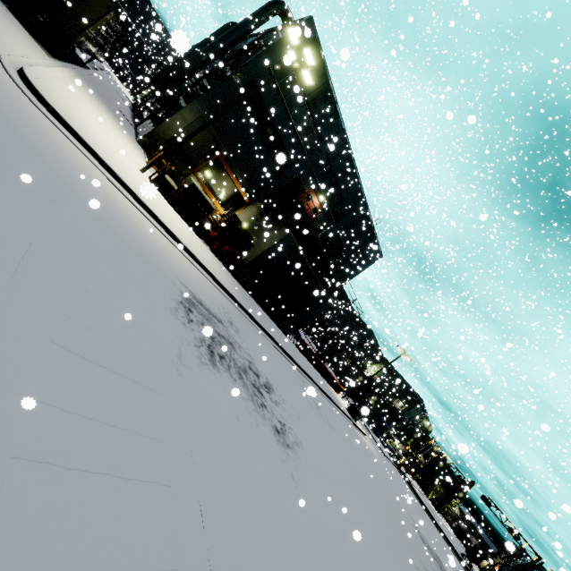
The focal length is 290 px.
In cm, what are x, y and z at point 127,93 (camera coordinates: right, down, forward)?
(-2732, -3318, 4950)

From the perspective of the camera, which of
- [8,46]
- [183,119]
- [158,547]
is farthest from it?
[183,119]

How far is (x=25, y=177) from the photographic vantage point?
3.18 m

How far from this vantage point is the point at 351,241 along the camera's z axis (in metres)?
33.4

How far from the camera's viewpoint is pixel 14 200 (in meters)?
4.51

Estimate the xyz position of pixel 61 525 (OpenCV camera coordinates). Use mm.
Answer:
(-1845, 1977, 2355)

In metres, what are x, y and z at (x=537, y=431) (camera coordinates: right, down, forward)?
(11.05, 6.42, 12.57)

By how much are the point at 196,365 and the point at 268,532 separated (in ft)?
11.0

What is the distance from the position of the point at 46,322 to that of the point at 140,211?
7921mm

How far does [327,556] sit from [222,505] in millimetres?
3721

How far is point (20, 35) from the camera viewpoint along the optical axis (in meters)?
11.3

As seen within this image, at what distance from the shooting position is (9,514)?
2113 mm

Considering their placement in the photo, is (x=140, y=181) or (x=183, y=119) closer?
(x=140, y=181)

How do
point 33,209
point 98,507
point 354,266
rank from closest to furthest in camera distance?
point 98,507 < point 33,209 < point 354,266

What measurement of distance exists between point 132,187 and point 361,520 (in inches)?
574

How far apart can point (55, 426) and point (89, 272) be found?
3007mm

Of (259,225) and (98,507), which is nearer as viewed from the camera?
(98,507)

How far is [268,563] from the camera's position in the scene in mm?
4336

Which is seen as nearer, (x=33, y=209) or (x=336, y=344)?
(x=33, y=209)

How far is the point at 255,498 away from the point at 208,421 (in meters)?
1.58

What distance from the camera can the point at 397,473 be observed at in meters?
44.5

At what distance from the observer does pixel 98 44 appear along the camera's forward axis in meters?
17.9

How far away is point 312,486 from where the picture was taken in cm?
812
